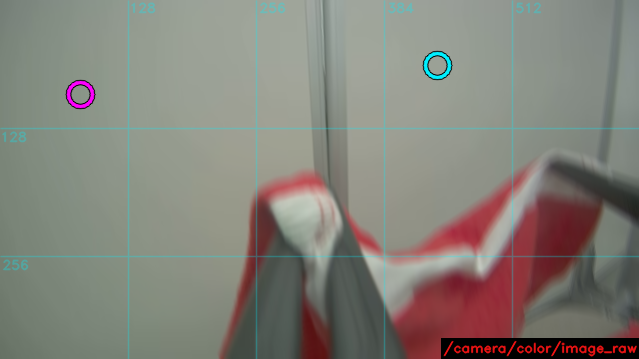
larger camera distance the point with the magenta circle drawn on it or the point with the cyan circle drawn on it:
The point with the cyan circle drawn on it.
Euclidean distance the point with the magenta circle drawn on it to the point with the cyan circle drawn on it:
60.2 centimetres.
